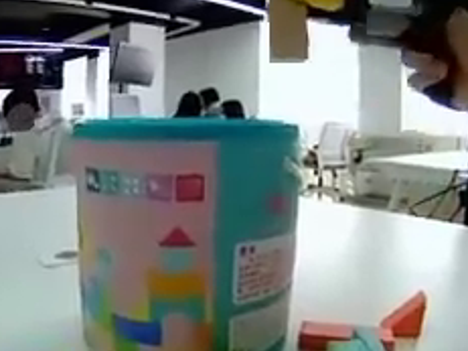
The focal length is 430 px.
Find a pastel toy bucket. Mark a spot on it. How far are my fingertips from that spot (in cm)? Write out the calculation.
Where the fingertips would meet: at (174, 348), depth ≈ 12.4 cm
Pastel toy bucket: at (185, 197), depth ≈ 29.0 cm
Ahead = object depth - fingertip depth = 29.0 - 12.4 = 16.6 cm
Right of the fingertips ≈ 0.4 cm
Down from the fingertips ≈ -4.1 cm
Total distance = sqrt(ahead^2 + right^2 + down^2) = sqrt(16.6^2 + 0.4^2 + (-4.1)^2) = 17.1 cm
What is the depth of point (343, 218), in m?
0.881
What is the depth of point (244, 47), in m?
6.025
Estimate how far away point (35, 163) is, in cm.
269.0
